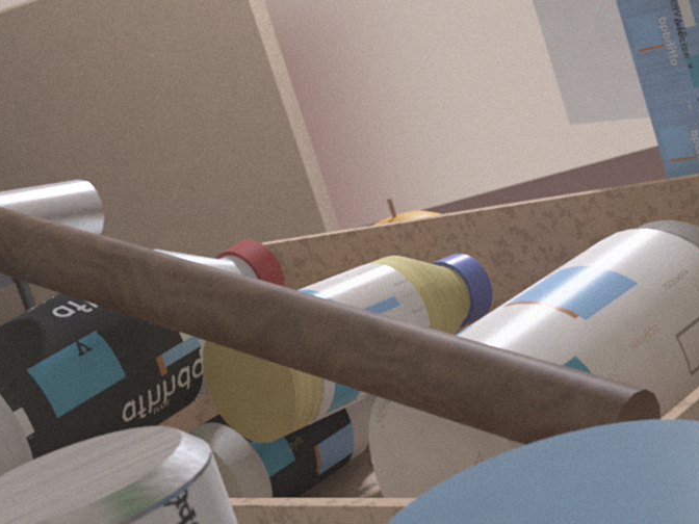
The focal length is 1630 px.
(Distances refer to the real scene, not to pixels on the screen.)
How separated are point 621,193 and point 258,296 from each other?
0.729 feet

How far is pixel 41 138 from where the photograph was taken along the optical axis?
2482 millimetres

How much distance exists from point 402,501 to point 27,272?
244 millimetres

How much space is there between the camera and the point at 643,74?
882 millimetres

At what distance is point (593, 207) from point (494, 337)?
199mm

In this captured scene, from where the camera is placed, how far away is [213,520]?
0.289 metres

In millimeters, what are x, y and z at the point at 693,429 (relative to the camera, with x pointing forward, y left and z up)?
(298, -63, -31)

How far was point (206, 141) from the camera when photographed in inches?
95.18

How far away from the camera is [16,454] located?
572mm

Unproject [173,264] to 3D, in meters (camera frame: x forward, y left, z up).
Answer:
(0.557, 0.060, -0.001)

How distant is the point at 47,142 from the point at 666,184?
1.907 metres

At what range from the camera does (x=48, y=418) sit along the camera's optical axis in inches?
22.94

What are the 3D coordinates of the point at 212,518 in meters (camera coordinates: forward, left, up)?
(0.288, 0.024, -0.045)

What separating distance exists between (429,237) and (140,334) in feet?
0.640

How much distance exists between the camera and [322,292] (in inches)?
24.51

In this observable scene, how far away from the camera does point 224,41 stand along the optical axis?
2.369 metres

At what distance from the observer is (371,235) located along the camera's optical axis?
79.3 cm
